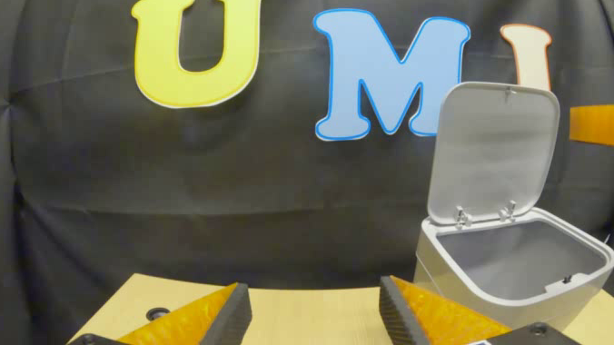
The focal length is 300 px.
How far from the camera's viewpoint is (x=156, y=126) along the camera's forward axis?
0.619 meters

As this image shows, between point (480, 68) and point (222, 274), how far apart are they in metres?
0.896

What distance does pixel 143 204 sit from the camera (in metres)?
0.662

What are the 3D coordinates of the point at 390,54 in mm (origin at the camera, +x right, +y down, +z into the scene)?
(189, -300, 588)

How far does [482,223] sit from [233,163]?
517mm

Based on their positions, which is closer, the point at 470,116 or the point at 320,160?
the point at 470,116

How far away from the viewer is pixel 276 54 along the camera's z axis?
23.29 inches

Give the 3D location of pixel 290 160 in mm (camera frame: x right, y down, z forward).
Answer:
(-37, -31, 642)

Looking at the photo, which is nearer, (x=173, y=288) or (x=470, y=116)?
(x=470, y=116)

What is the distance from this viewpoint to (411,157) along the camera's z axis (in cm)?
63.9

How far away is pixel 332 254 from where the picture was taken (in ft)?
2.258

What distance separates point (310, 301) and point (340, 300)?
6.7 centimetres

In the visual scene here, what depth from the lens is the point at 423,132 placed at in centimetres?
62.5

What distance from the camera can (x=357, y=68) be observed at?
597 mm

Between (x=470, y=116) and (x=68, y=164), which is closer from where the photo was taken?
(x=470, y=116)

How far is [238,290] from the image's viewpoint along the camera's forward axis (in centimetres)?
13.2

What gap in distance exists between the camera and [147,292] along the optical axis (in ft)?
1.914

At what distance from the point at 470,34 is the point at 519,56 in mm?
176

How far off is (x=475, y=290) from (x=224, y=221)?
57.8cm

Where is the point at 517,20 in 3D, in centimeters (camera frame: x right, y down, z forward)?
(60.0, -47.9, 55.3)

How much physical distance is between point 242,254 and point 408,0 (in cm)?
82.6
